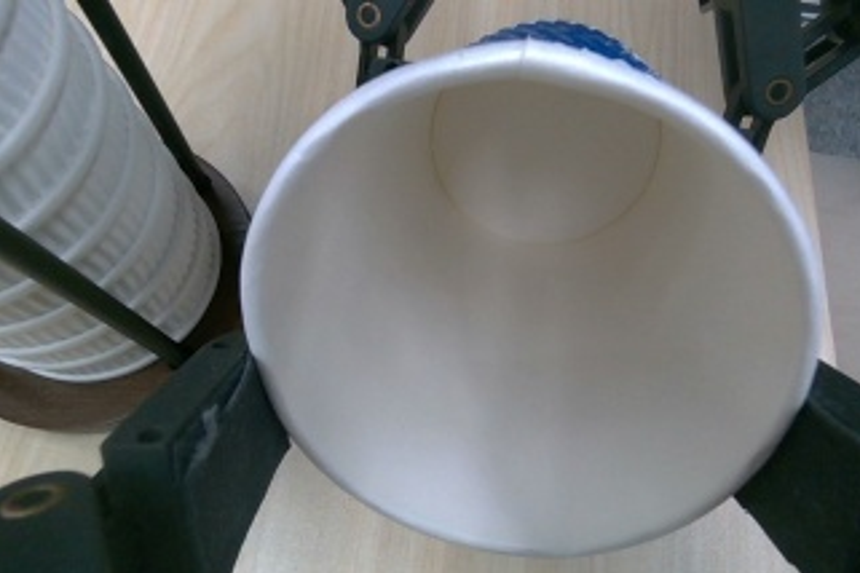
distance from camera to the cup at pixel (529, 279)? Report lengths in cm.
13.3
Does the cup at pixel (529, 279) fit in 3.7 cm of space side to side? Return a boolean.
False
